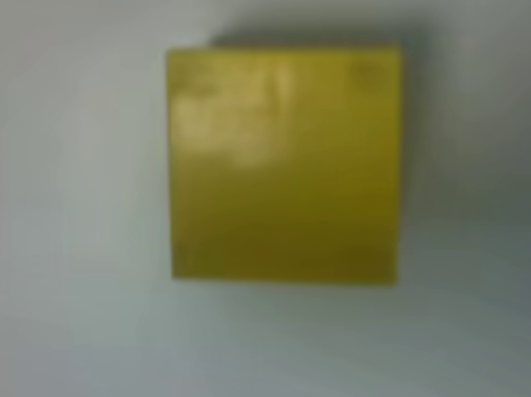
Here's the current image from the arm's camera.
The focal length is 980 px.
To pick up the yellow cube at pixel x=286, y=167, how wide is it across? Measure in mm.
39 millimetres
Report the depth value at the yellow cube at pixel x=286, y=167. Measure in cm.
16.6 centimetres
